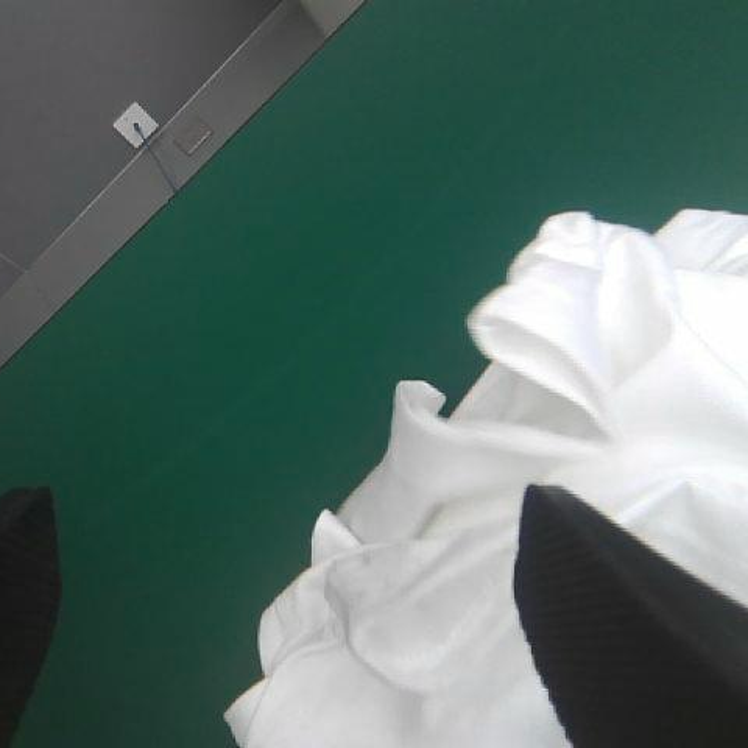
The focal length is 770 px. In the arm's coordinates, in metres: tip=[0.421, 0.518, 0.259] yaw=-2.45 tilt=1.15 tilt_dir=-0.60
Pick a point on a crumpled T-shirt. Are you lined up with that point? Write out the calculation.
Crumpled T-shirt: pixel (645, 452)
Spot straight below the gripper: below the picture
Offset right in the picture: about 0.050 m
Offset up in the picture: about 0.081 m
Picture right, in the arm's axes = (cos(yaw), sin(yaw)) = (cos(-2.45), sin(-2.45)) = (-0.770, -0.638)
Picture up, in the arm's axes = (-sin(yaw), cos(yaw)) = (0.638, -0.770)
Move = offset right * picture right + offset up * picture up = 0.050 * (-0.770, -0.638) + 0.081 * (0.638, -0.770) = (0.013, -0.094) m
Target = tip + move = (0.421, 0.518) + (0.013, -0.094) = (0.434, 0.424) m
Distance to move = sqrt(0.013^2 + (-0.094)^2) = 0.095 m
Lined up (within 0.02 m)? 0.095 >= 0.02, so no
